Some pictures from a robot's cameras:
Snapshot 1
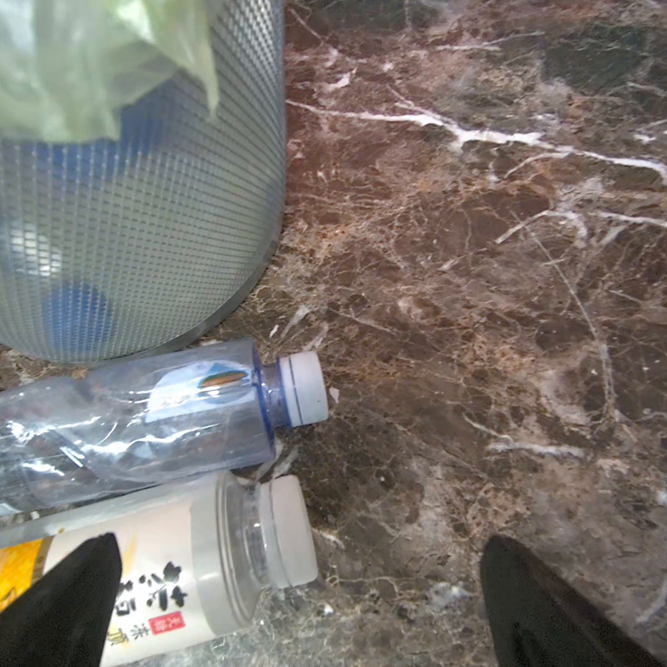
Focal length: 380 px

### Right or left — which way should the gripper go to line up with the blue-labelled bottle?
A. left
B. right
A

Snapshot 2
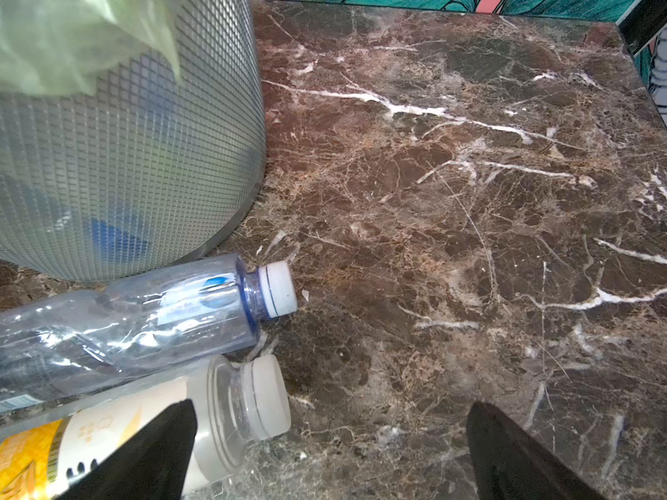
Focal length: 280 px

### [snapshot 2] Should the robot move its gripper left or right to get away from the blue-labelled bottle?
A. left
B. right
B

